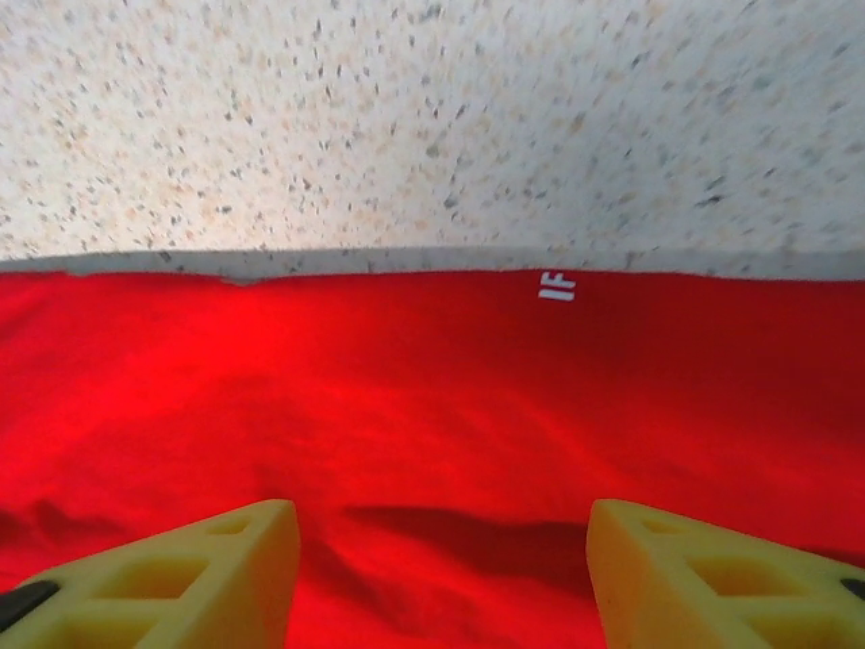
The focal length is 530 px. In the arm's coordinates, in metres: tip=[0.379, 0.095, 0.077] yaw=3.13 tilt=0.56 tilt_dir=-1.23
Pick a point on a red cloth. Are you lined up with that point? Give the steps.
Red cloth: at (442, 419)
Spot straight below the gripper: (487, 463)
Error right in the picture ≈ -0.013 m
Error up in the picture ≈ 0.013 m
Picture right, in the arm's axes = (cos(yaw), sin(yaw)) = (cos(3.13), sin(3.13)) = (-1.000, 0.012)
Picture up, in the arm's axes = (-sin(yaw), cos(yaw)) = (-0.012, -1.000)
Move = error right · picture right + error up · picture up = -0.013 · (-1.000, 0.012) + 0.013 · (-0.012, -1.000) = (0.013, -0.013) m
Target = tip + move = (0.379, 0.095) + (0.013, -0.013) = (0.392, 0.082) m
Distance to move = √(0.013² + (-0.013)²) = 0.018 m
Lined up (within 0.02 m)? 0.018 < 0.02, so yes
